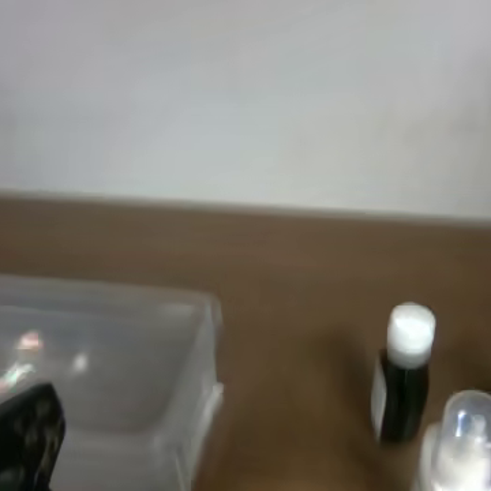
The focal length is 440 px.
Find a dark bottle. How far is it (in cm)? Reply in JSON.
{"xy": [401, 386], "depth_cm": 30.7}
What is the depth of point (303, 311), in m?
0.472
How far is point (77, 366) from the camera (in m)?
0.405
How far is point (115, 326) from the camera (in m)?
0.370
